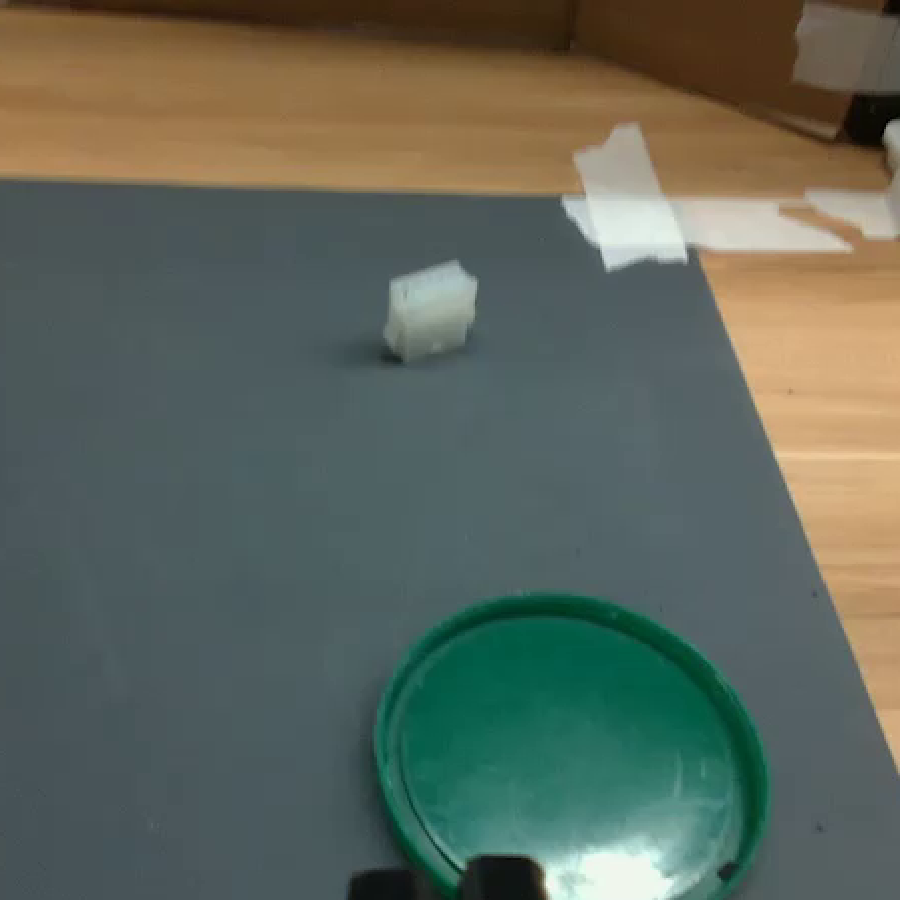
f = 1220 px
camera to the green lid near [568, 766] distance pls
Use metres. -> 0.275 m.
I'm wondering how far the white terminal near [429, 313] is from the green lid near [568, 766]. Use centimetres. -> 14.8 cm.
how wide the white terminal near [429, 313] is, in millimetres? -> 29 mm.
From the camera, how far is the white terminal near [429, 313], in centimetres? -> 36.5 cm.
